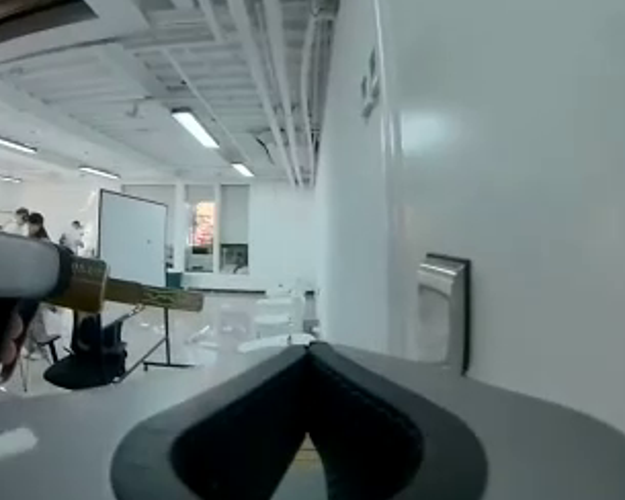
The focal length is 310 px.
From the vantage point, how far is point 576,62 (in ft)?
0.298

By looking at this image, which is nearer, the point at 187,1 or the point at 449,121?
the point at 449,121

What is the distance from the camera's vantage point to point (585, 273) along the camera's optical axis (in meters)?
0.106

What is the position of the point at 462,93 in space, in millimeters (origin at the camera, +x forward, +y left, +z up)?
(191, -109, 110)

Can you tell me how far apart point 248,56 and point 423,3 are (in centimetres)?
170.5

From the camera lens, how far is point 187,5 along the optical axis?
118.0 centimetres

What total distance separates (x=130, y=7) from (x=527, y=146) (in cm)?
193.8

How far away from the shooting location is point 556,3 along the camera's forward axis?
9.0 centimetres

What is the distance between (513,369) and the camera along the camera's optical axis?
15.6 cm

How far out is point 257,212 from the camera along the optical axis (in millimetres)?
4400

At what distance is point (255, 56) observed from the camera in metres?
1.587

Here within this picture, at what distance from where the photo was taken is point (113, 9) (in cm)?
116.8

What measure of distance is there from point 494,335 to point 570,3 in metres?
0.182

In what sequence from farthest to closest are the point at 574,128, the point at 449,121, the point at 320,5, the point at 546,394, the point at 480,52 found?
the point at 320,5, the point at 449,121, the point at 480,52, the point at 546,394, the point at 574,128

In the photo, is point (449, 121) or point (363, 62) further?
point (363, 62)

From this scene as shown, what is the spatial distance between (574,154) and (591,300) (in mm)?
62

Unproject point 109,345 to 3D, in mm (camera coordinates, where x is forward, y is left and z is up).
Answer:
(1923, 1395, -701)
